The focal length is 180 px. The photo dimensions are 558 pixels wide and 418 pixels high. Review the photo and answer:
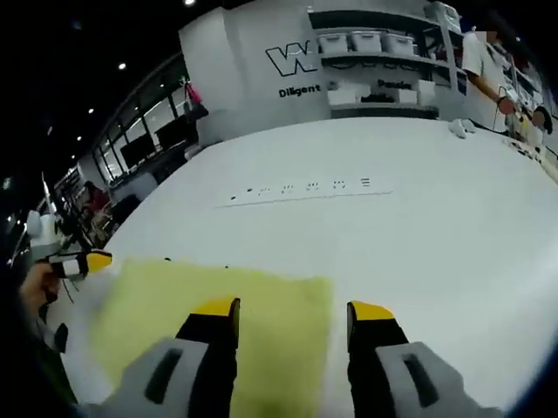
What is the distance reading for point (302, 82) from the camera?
6.056 ft

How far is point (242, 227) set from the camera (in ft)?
0.821

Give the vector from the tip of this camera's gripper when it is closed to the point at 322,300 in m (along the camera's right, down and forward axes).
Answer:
(0.016, 0.015, 0.016)

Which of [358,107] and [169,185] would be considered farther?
[358,107]

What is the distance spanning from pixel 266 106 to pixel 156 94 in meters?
2.554

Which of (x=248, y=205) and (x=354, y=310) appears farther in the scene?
(x=248, y=205)

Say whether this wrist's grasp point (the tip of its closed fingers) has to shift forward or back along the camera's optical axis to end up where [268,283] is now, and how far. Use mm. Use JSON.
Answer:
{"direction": "forward", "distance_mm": 42}

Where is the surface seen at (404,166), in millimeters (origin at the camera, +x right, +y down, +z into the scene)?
(210, -95, 282)

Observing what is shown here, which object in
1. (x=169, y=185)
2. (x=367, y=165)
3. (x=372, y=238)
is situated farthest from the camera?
(x=169, y=185)

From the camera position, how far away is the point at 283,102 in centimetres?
204.6

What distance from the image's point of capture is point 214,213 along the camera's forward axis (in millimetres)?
301

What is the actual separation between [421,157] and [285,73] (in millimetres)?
2278

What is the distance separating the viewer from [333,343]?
11.3 centimetres

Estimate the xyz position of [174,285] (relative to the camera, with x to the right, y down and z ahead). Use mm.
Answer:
(-143, 84, 186)

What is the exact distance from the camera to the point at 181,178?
547mm

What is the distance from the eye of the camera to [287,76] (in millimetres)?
1810

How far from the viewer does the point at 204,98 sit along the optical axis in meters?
1.834

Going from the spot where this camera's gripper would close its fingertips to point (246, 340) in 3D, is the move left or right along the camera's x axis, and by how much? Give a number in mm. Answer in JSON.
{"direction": "left", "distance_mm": 47}

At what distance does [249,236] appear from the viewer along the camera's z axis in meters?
0.233

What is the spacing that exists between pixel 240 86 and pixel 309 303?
7.816 feet

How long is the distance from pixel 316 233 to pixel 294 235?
0.084 feet

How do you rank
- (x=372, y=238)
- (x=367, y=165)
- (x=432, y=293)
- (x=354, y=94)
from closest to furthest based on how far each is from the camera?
(x=432, y=293) < (x=372, y=238) < (x=367, y=165) < (x=354, y=94)

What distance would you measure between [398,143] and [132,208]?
2652mm

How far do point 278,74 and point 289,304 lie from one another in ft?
8.275

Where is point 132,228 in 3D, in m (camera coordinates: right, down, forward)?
(-0.425, 0.028, 0.365)

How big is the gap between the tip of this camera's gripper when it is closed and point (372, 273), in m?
0.070
